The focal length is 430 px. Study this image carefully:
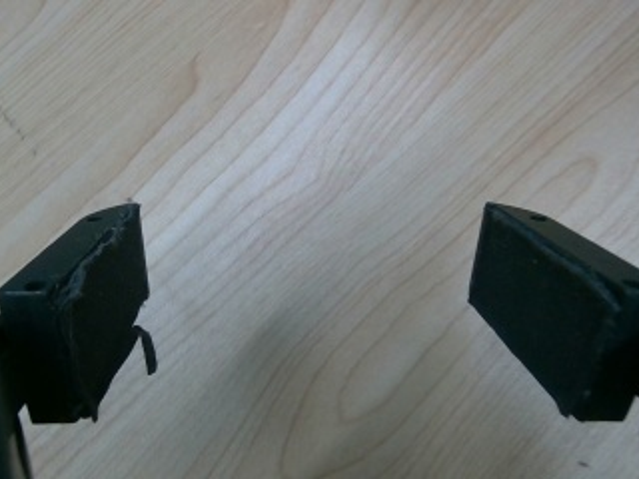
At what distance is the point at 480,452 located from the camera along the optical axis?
0.363ft

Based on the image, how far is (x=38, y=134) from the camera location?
161mm

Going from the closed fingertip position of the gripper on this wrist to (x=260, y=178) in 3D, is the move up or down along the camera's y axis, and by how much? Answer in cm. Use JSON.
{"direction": "up", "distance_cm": 2.7}

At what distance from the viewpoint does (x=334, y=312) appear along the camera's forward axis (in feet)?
0.413

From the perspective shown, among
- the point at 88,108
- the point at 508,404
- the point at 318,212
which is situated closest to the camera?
the point at 508,404

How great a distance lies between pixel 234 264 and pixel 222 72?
77 mm

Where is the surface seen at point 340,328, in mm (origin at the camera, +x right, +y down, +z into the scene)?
(6, 25, 124)

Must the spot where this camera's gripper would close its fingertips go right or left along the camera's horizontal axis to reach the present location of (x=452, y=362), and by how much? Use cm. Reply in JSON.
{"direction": "right", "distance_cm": 3.5}

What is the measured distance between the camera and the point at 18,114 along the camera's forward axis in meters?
0.165

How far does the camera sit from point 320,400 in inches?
4.64

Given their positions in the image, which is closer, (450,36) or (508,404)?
(508,404)

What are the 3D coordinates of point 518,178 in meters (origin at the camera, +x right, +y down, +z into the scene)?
(0.059, -0.018, 0.135)

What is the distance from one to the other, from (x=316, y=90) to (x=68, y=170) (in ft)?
0.316

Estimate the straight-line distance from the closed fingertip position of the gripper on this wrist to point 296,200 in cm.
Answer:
3.4

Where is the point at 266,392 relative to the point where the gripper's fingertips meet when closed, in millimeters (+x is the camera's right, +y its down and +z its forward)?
(-15, 36, 7)

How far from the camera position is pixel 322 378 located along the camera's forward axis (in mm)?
120

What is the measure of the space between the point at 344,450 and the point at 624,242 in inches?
3.71

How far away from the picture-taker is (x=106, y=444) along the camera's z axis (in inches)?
4.66

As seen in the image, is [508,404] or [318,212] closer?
[508,404]

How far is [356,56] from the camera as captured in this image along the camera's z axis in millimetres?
157

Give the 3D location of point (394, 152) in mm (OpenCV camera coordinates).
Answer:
(24, -28, 142)

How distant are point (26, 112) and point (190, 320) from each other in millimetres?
117

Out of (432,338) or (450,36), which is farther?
(450,36)

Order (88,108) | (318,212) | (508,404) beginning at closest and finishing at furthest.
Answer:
(508,404) → (318,212) → (88,108)

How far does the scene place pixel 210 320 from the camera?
0.128 metres

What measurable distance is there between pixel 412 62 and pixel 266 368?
0.114 metres

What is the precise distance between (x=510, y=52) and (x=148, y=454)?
0.169 m
